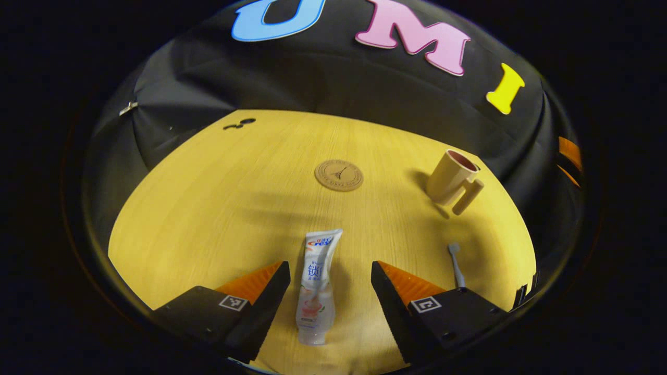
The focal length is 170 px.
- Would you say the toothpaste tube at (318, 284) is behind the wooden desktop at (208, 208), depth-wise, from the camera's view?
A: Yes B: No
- B
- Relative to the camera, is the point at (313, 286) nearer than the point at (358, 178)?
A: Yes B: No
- A
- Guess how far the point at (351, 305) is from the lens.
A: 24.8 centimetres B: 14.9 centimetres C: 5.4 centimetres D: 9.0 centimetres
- B
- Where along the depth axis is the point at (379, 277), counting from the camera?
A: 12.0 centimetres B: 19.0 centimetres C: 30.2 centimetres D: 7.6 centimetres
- A
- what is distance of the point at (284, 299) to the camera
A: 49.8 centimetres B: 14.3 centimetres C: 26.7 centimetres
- B
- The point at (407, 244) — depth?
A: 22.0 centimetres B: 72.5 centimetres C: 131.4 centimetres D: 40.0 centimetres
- A
